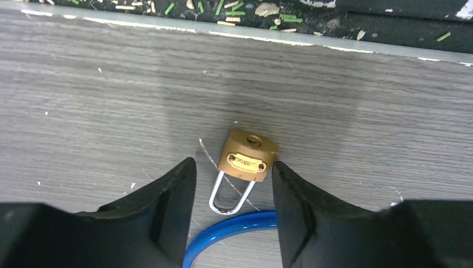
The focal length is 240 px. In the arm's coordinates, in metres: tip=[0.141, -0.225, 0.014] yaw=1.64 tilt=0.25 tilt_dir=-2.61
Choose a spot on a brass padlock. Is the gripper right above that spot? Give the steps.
Brass padlock: pixel (248, 156)
Where the gripper would land: (232, 164)
Offset right in the image ≈ 0.010 m
Offset up in the image ≈ 0.014 m
Image right, in the arm's axes = (cos(yaw), sin(yaw)) = (cos(1.64), sin(1.64)) = (-0.069, 0.998)
Image up, in the arm's axes = (-sin(yaw), cos(yaw)) = (-0.998, -0.069)
Move = offset right × image right + offset up × image up = 0.010 × (-0.069, 0.998) + 0.014 × (-0.998, -0.069) = (-0.015, 0.009) m
Goal = tip + move = (0.141, -0.225) + (-0.015, 0.009) = (0.126, -0.216) m
Distance to move = √((-0.015)² + 0.009²) = 0.017 m
Lined up (within 0.02 m)? 0.017 < 0.02, so yes
